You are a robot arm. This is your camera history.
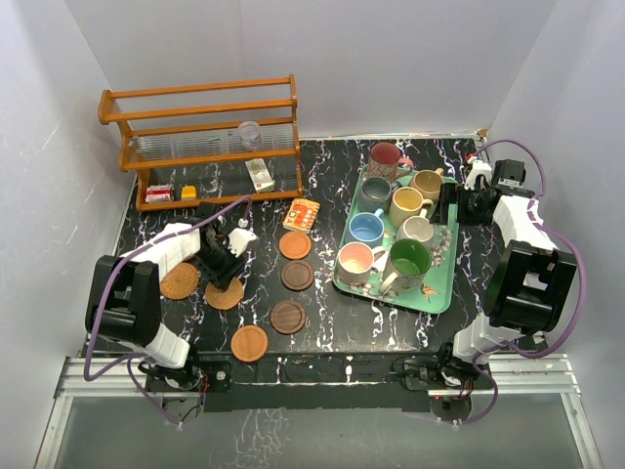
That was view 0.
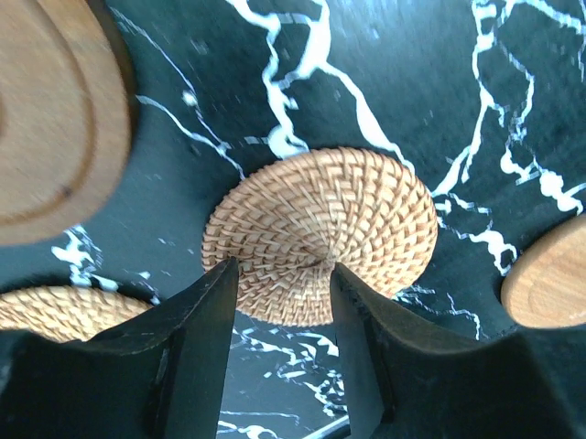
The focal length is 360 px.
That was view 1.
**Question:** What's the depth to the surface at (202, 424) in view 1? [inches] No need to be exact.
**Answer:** Its depth is about 4 inches.

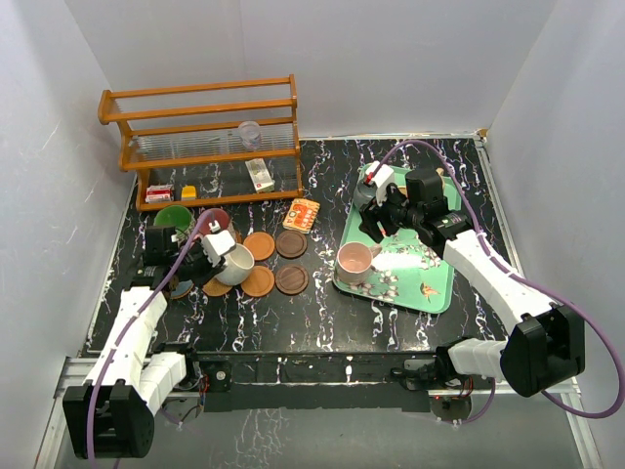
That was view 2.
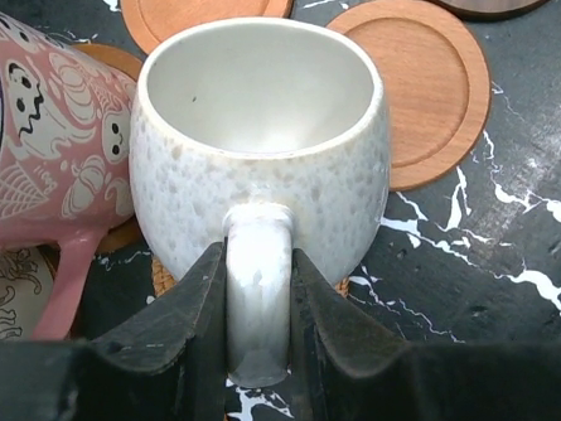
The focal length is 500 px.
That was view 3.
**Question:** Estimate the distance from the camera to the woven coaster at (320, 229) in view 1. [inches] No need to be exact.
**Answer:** Around 6 inches.

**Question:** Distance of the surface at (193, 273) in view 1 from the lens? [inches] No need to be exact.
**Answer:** I'd estimate 6 inches.

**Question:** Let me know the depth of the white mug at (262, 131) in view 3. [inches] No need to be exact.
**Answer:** Close to 8 inches.

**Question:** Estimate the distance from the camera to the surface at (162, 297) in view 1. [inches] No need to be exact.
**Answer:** The surface at (162, 297) in view 1 sits about 7 inches away.

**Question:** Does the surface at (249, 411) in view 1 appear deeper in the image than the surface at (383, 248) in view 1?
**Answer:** yes

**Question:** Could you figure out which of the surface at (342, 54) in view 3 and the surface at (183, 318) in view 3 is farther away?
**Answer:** Farther: the surface at (342, 54) in view 3

